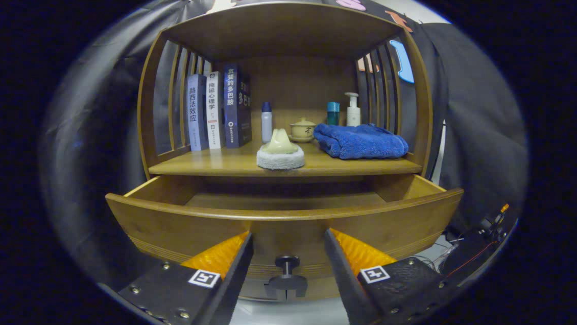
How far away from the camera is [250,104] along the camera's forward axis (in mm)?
540

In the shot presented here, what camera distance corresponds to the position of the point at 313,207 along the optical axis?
1.135 feet

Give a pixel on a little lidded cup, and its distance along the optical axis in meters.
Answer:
(303, 129), 0.462 meters

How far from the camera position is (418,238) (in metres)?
0.150

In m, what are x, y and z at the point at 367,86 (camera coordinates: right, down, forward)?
(0.247, -0.280, 0.434)

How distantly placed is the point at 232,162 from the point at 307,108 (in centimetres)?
38.2

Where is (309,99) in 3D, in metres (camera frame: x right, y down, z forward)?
(0.074, -0.254, 0.545)

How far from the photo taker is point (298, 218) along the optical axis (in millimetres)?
135

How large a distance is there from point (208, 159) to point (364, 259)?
32.2 centimetres

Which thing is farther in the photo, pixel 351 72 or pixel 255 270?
pixel 351 72

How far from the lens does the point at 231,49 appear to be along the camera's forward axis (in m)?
0.405

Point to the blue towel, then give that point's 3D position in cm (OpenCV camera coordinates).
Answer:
(361, 140), at (13.1, -4.6, 28.0)

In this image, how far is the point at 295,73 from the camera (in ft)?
1.699

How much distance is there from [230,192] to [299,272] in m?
0.318

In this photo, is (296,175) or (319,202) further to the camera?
(319,202)

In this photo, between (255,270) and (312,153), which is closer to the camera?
(255,270)

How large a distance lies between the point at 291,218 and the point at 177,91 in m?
0.454

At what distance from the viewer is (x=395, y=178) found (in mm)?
316

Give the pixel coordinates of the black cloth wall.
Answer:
[478, 132]

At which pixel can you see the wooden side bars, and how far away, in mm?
(183, 99), 348 mm

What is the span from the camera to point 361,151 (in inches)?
10.97

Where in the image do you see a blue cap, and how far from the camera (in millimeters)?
[267,107], 470 millimeters

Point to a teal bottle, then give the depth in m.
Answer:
(333, 113), 0.470 m
